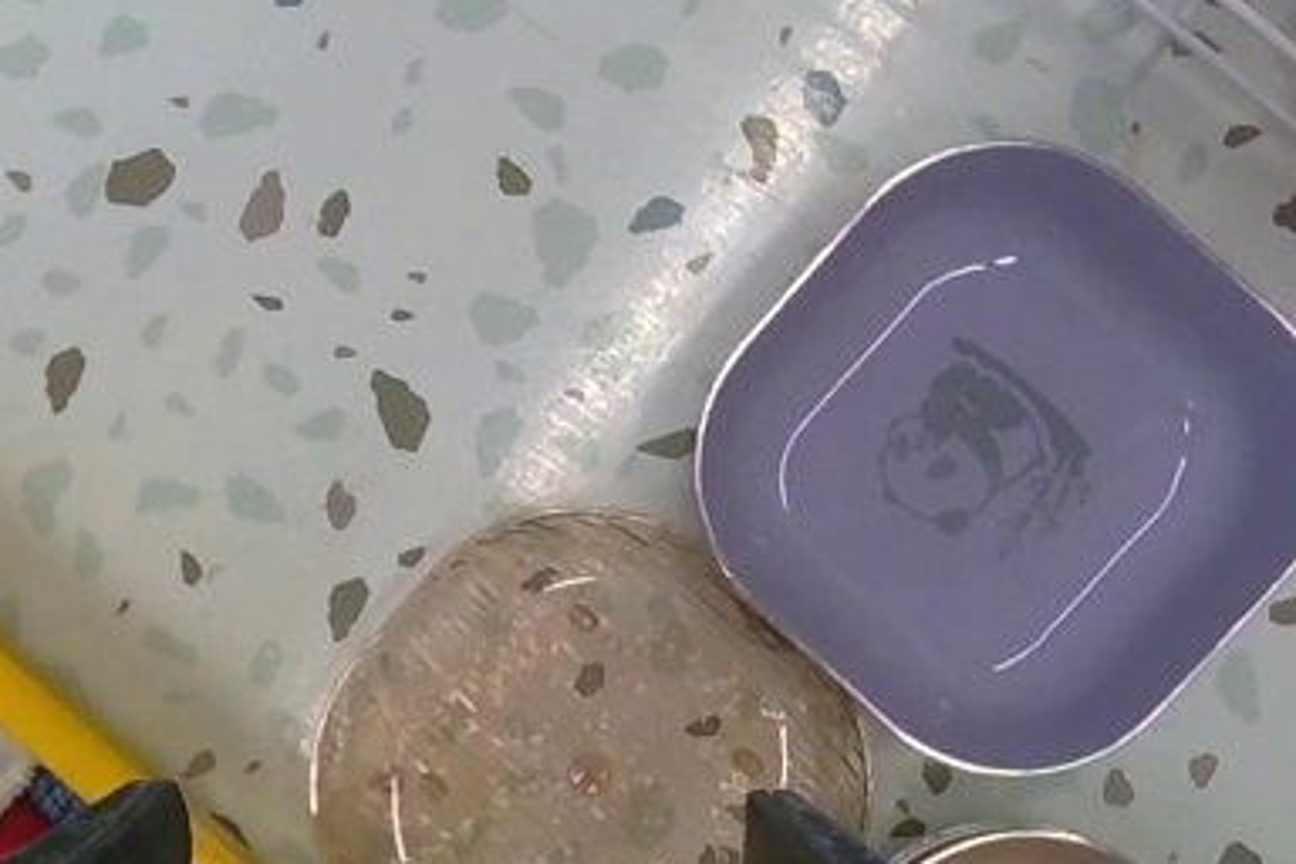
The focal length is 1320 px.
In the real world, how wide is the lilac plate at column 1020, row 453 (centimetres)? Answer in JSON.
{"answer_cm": 14.4}
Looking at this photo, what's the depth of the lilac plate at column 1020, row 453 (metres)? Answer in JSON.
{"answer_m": 0.370}
